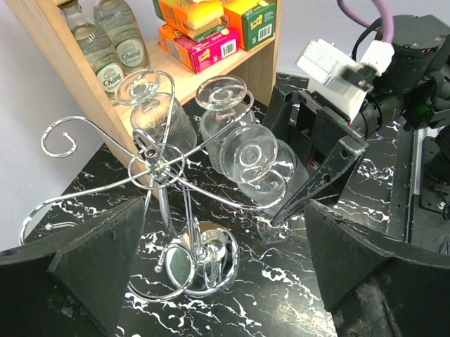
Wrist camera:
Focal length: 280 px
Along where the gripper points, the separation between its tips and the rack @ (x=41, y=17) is 23.6 cm.
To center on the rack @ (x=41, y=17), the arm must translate left.
